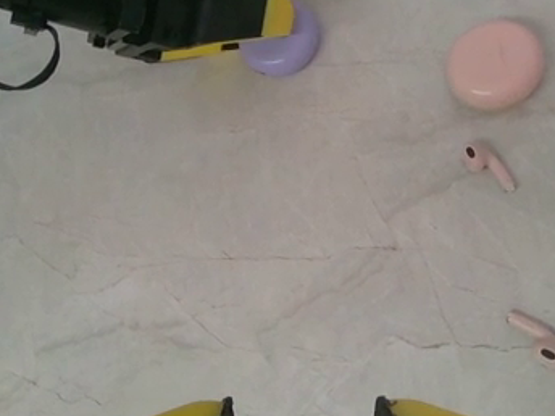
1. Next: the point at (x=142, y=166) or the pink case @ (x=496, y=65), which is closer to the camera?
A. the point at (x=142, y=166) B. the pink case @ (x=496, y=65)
B. the pink case @ (x=496, y=65)
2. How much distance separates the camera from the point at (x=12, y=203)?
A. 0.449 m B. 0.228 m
A. 0.449 m
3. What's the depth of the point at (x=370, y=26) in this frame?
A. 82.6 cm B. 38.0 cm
B. 38.0 cm
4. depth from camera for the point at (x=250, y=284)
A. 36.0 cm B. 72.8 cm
A. 36.0 cm
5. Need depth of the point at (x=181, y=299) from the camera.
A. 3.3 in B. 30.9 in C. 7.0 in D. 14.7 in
D. 14.7 in
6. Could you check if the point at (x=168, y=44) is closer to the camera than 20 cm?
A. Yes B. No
B. No
